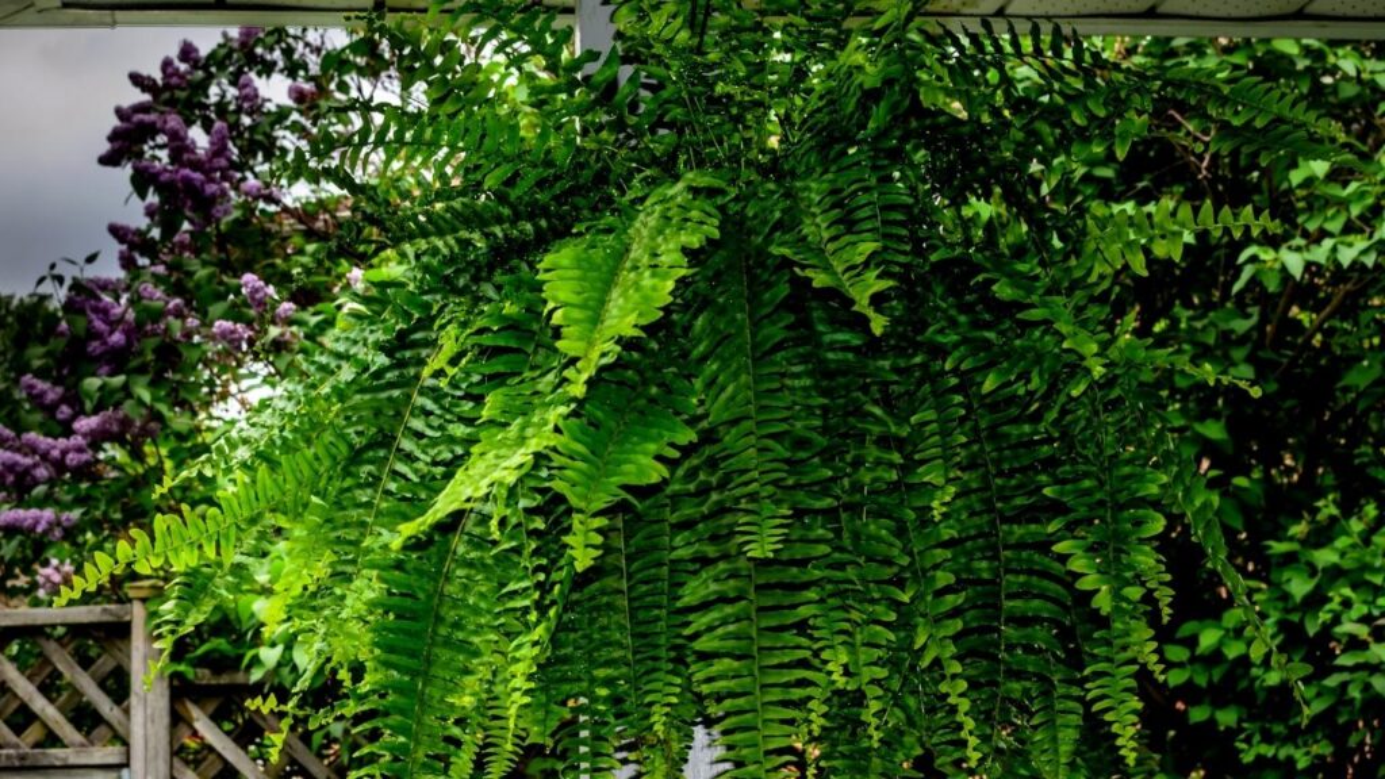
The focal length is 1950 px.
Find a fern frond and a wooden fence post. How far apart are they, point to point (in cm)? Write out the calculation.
Fern frond: at (625, 273), depth ≈ 171.8 cm
Wooden fence post: at (150, 694), depth ≈ 330.4 cm
Difference in the image plane ≈ 106.2 cm
Depth difference = 330.4 − 171.8 = 158.6 cm
Distance = √(difference in the image plane² + depth difference²) = √(106.2² + 158.6²) = 190.9 cm
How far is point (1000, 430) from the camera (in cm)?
177.4
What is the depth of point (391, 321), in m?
1.850
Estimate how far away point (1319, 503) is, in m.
3.107
